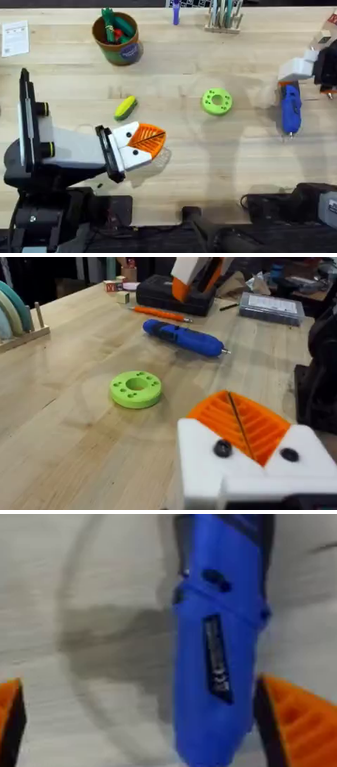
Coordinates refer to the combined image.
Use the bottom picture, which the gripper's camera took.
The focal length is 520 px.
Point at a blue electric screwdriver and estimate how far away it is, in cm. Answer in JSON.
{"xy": [219, 591], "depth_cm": 28.3}
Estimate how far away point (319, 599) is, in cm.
31.9
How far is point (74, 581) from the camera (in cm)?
32.7
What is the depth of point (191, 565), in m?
0.287
